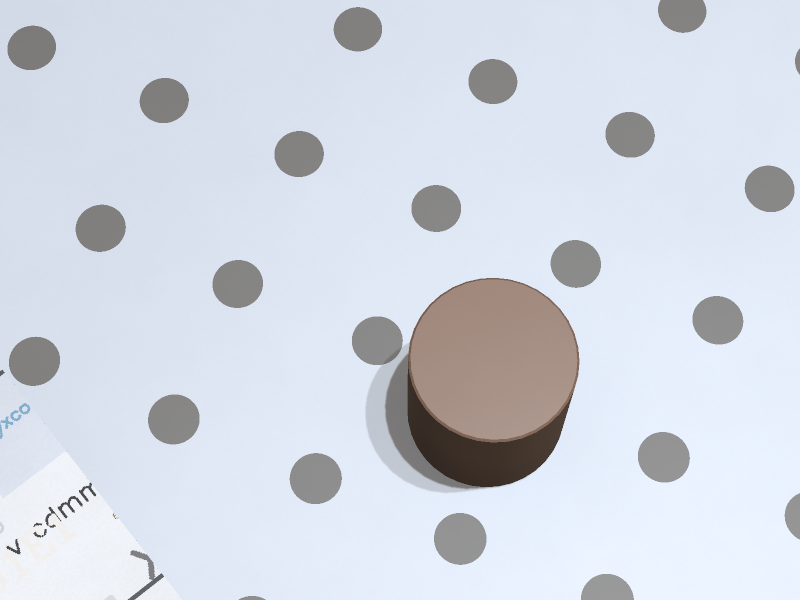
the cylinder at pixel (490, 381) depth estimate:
22.6 in
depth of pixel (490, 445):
22.5 in
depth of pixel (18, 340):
25.1 in
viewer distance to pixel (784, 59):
26.2 in
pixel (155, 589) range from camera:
24.1 in
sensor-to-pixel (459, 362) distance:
22.6 in
